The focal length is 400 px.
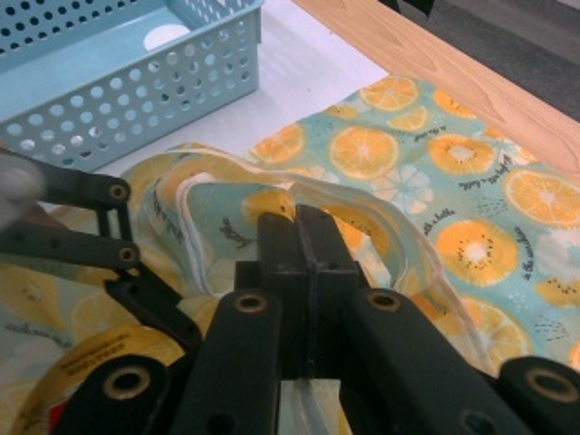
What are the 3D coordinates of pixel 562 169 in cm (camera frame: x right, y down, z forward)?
(21.5, -3.8, 32.9)

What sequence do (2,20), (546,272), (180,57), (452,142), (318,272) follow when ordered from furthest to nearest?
(2,20) → (452,142) → (180,57) → (546,272) → (318,272)

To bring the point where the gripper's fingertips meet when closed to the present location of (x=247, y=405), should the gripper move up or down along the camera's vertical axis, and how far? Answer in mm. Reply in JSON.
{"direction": "down", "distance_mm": 18}

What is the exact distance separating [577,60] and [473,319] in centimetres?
148.6

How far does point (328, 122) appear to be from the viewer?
13.01 inches

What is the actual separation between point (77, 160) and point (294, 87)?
19.8 cm

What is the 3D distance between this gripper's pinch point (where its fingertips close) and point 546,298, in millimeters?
209

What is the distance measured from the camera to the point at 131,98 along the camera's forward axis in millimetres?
284

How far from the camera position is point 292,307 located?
0.270ft

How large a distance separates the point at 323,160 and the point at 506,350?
17.2 cm

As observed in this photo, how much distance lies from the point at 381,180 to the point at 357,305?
23.7 centimetres

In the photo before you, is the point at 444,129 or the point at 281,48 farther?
the point at 281,48

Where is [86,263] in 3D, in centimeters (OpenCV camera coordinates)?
(-5.8, 1.3, 10.8)

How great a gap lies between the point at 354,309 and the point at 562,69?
5.216 ft

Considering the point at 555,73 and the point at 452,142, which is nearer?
the point at 452,142

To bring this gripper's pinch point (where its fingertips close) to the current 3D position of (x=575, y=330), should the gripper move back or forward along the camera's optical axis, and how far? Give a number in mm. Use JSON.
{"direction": "forward", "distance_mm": 125}

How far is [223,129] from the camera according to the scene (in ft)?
1.105

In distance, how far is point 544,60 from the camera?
1352 millimetres

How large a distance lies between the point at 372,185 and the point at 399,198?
21mm

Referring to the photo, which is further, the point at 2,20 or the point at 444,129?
the point at 2,20

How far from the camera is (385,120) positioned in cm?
33.0

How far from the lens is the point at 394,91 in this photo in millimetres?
346

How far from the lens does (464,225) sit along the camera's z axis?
10.84 inches

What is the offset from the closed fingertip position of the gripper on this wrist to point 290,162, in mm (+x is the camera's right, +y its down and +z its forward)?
(1, -50, 197)

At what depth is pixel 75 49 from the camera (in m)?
0.406

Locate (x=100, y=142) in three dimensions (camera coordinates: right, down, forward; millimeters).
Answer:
(-148, -59, 296)

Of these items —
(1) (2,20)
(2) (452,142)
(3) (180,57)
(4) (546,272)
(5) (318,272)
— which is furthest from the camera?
(1) (2,20)
